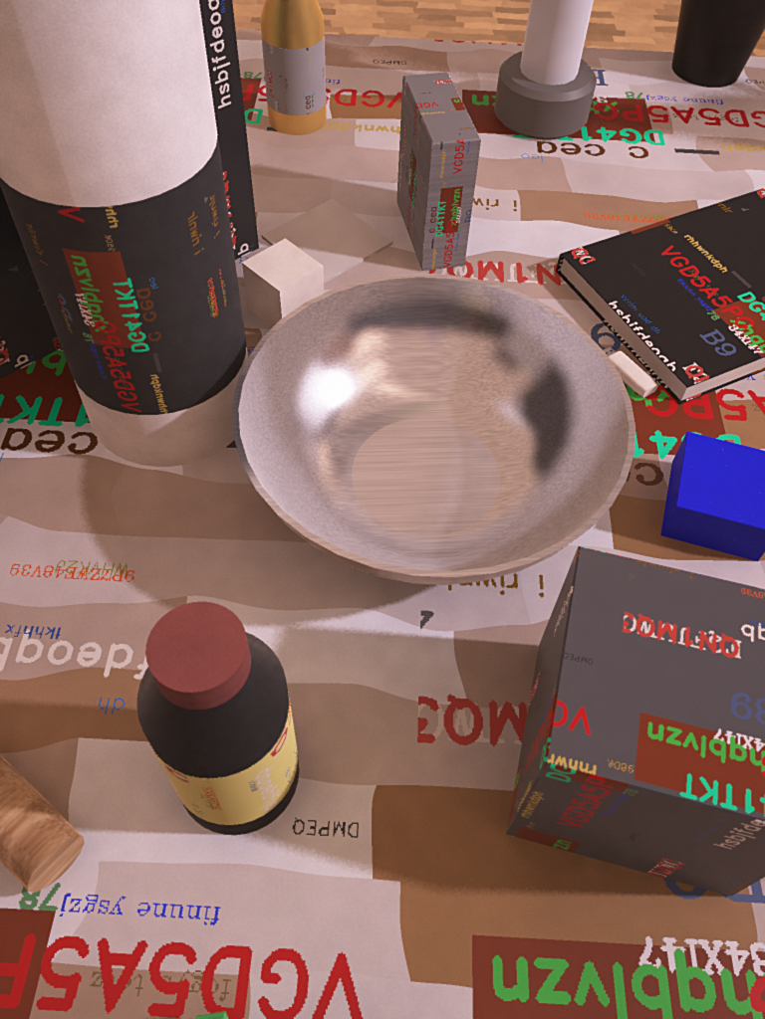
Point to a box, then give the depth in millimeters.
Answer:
[648, 724], 281 millimeters

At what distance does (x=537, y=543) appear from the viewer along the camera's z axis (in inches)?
15.41

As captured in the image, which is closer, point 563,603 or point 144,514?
point 563,603

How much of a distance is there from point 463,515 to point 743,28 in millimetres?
471

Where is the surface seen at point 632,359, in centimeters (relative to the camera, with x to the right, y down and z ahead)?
(14.5, -8.7, 49.7)

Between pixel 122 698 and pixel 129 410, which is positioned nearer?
pixel 122 698

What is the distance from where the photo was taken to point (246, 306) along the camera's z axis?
514 millimetres

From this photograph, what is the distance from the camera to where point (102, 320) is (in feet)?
1.19

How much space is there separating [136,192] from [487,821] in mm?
278

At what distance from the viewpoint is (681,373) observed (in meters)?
0.47

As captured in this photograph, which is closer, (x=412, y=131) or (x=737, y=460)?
(x=737, y=460)

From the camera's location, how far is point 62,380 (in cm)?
47.5

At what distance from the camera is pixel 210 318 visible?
38.3 cm

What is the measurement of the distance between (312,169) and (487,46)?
0.22 m

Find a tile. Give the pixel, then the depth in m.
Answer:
[331,238], 0.550 m

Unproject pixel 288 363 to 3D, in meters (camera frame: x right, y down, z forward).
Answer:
(-0.048, -0.074, 0.433)

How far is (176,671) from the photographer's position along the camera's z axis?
0.25 m

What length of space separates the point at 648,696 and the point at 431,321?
0.25m

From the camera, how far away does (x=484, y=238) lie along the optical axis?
1.831 ft
